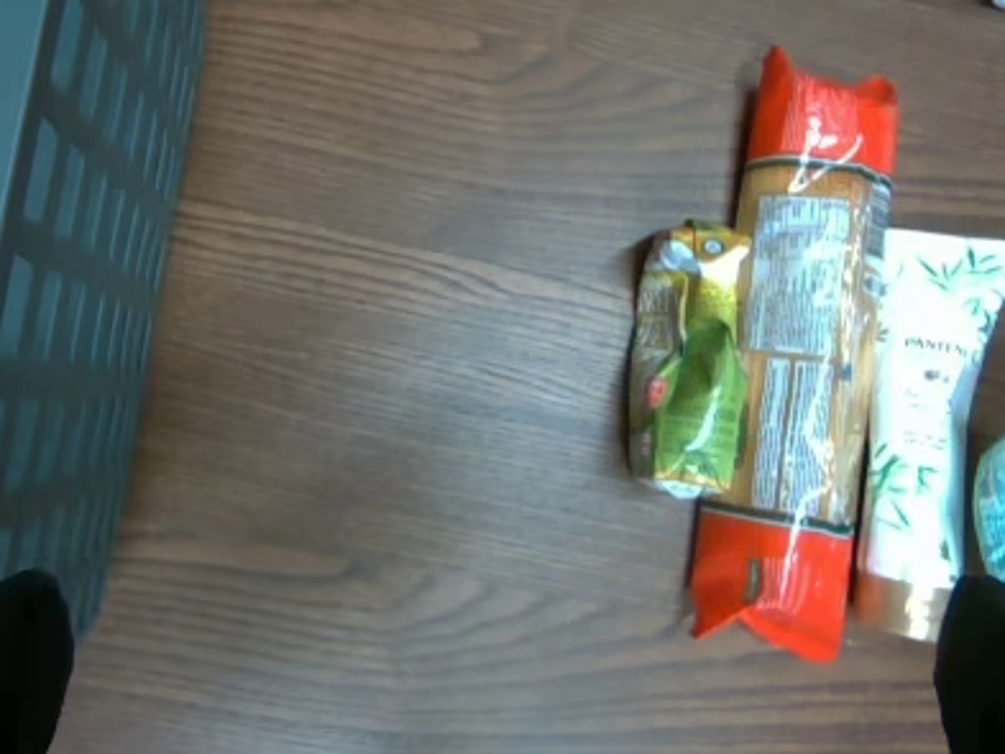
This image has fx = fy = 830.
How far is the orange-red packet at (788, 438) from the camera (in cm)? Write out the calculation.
Actual size ≈ 28.2 cm
Opposite edges: (763, 635), (834, 82)
Apparent size = √((834 − 763)² + (635 − 82)²) = 558 px
Distance from the camera = focal length × actual size / apparent size = 830 × 28.2 / 558 = 41.9 cm
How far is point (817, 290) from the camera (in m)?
0.414
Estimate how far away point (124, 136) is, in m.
0.274
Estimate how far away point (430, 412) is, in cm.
43.1
